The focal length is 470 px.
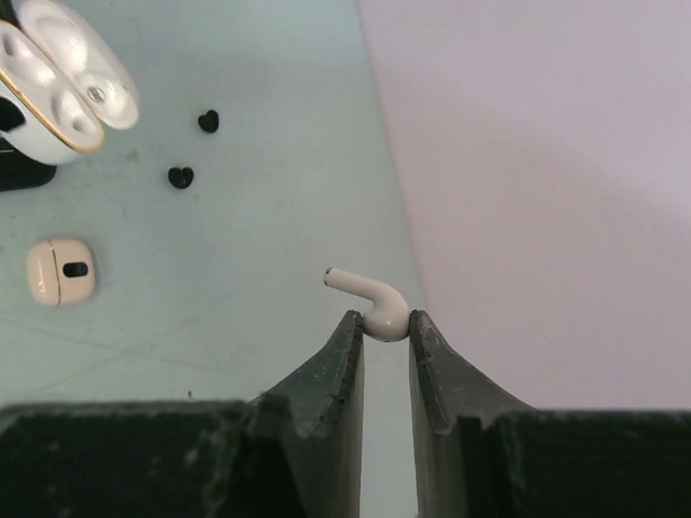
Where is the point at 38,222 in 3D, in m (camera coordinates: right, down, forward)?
(-0.246, -0.029, 0.396)

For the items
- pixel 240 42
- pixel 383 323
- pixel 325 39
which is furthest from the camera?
pixel 325 39

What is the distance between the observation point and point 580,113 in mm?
592

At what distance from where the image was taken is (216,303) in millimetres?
509

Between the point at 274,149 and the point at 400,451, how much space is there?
48.8 cm

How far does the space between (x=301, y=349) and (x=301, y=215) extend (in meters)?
0.172

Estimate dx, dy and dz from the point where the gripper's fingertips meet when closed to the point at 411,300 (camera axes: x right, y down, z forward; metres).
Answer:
(0.102, 0.053, 0.643)

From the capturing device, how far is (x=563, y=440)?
3.1cm

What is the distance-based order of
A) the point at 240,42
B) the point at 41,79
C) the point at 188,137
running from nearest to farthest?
1. the point at 41,79
2. the point at 188,137
3. the point at 240,42

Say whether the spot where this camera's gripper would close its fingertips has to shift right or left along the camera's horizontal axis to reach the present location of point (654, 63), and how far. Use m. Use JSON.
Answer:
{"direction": "right", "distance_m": 0.360}

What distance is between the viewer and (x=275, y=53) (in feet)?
2.006

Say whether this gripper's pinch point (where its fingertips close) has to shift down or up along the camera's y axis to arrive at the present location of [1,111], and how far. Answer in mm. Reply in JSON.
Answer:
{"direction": "up", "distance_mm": 74}

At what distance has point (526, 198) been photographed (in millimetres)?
667

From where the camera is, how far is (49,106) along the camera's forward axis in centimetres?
18.9

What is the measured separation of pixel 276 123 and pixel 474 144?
30.2cm

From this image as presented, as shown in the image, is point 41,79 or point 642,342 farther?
point 642,342

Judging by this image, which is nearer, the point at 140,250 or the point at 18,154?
the point at 18,154

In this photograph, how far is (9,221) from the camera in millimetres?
382

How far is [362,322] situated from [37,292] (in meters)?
0.346

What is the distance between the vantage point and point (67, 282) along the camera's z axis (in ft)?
1.268

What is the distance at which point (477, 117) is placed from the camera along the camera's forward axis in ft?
2.250

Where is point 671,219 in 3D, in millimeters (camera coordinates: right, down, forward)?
(413, -50, 551)

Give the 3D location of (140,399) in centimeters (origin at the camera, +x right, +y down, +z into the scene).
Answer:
(-18.5, 12.9, 44.0)

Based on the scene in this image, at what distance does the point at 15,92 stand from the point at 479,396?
197mm

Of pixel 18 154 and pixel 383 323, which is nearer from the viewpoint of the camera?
pixel 383 323

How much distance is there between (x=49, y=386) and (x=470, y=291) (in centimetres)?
58.5

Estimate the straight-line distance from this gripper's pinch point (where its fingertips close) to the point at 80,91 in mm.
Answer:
160
